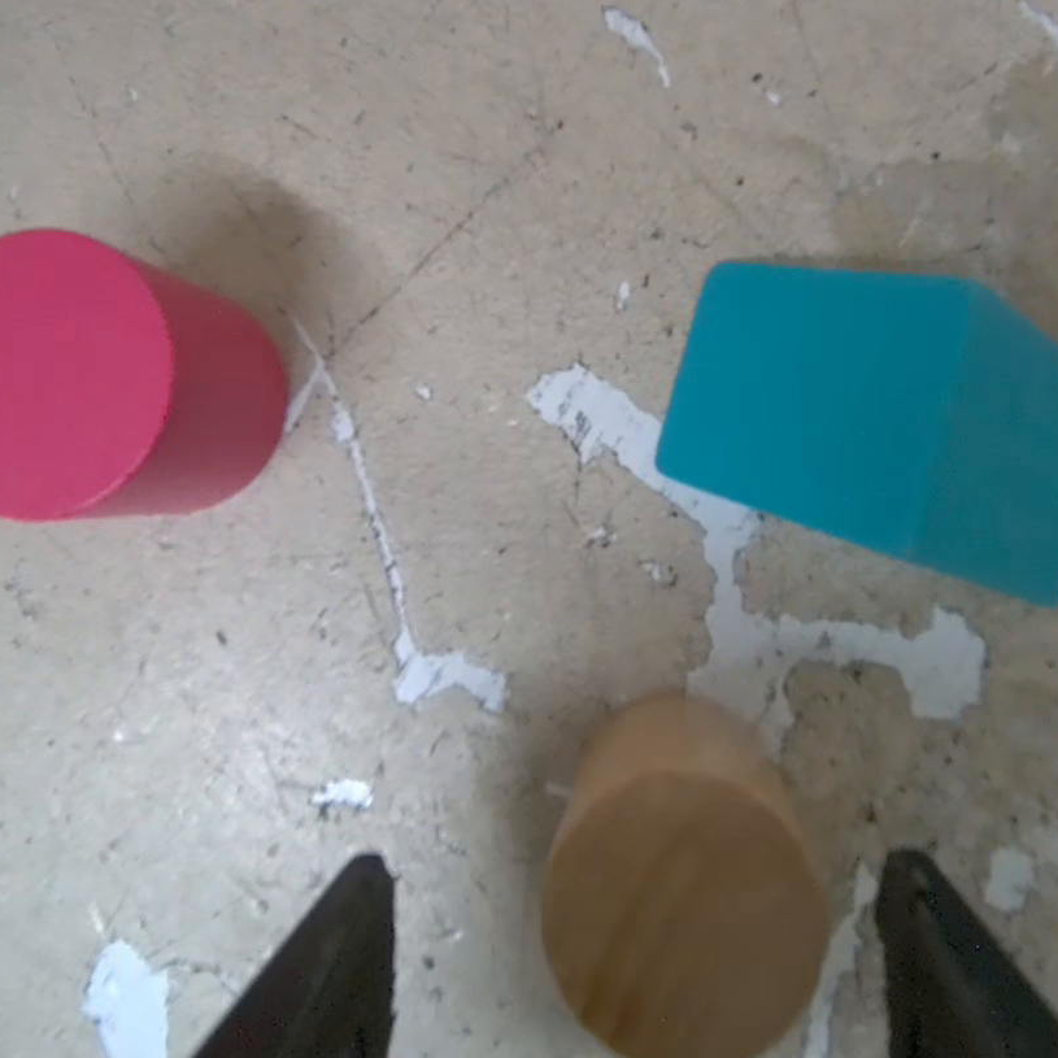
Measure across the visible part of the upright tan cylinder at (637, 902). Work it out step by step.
True size ≈ 2.9 cm
Edges: (542, 941), (804, 837)
Size in the image = √((804 − 542)² + (941 − 837)²) = 282 px
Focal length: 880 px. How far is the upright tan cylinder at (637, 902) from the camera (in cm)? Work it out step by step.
Distance = focal length × true size ÷ size in the image = 880 × 2.9 ÷ 282 = 9.0 cm
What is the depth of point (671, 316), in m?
0.12
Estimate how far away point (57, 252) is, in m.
0.10
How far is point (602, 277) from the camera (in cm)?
12.5
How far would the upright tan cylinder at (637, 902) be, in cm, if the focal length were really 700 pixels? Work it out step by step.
Distance = focal length × true size ÷ size in the image = 700 × 2.9 ÷ 282 = 7.2 cm
